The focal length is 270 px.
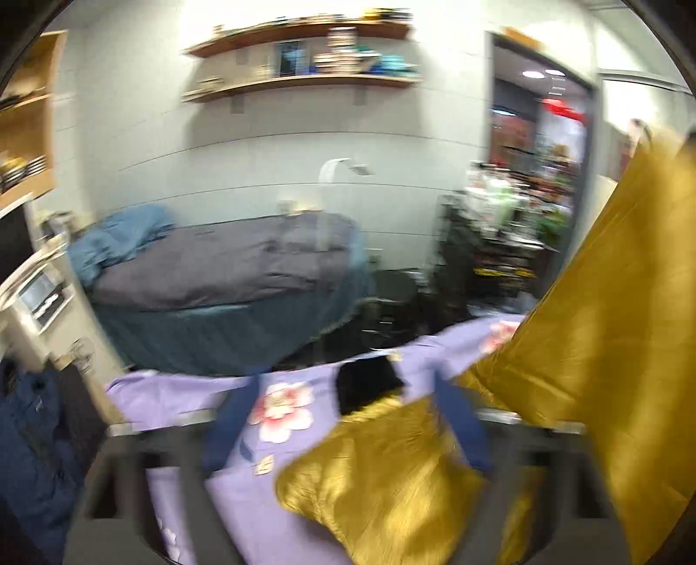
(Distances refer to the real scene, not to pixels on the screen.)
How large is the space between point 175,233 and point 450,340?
5.300 feet

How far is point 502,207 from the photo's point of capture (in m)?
1.03

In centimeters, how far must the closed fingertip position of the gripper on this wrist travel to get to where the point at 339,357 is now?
120.8

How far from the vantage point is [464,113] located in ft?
3.77

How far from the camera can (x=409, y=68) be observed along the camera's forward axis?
0.92 m

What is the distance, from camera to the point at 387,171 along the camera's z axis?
138.0cm

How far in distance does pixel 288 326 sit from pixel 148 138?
1597 mm

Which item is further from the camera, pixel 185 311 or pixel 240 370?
pixel 240 370

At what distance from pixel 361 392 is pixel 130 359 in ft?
5.00

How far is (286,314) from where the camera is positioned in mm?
1015

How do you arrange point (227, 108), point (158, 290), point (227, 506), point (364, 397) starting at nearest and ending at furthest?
point (227, 506)
point (364, 397)
point (158, 290)
point (227, 108)

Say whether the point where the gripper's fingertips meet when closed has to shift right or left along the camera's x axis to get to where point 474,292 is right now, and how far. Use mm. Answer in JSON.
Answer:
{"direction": "right", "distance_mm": 559}

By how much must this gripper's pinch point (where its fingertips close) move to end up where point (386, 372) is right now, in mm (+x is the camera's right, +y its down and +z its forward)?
(90, 152, 470)

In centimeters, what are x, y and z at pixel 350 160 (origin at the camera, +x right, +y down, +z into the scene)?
(1.4, -73.1, 134.7)

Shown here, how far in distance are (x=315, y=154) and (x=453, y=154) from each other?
0.79 m

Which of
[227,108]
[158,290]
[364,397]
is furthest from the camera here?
[227,108]

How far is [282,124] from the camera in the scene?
4.025 feet

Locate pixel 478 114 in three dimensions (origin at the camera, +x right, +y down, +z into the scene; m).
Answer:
(0.749, -1.023, 1.140)

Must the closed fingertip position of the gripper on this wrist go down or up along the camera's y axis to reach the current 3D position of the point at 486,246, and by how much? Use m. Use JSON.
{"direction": "up", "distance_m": 0.230}

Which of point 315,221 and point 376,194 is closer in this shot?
point 315,221

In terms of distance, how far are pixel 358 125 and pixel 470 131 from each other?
64.4cm

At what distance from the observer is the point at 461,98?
1.10 metres

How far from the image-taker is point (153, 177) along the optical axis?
1.34 meters

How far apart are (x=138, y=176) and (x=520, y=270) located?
7.886 ft

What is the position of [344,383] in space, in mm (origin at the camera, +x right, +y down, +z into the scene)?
(-7, 200, 570)

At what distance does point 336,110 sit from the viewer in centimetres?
118.4

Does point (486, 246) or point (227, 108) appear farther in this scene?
point (227, 108)
